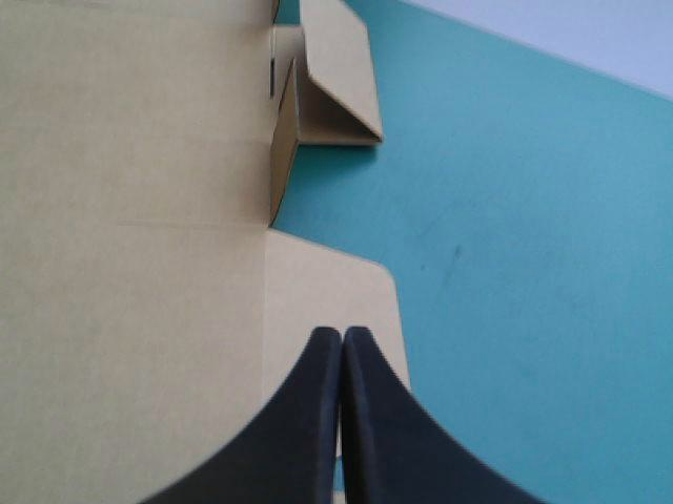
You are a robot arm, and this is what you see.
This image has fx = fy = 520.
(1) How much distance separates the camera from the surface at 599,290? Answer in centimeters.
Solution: 42 cm.
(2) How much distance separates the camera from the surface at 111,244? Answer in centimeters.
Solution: 37 cm.
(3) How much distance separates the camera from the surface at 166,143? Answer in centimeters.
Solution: 44 cm.
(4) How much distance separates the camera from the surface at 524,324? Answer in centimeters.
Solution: 39 cm.
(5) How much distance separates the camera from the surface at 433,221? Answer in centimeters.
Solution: 44 cm.
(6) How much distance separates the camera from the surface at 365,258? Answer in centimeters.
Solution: 40 cm.
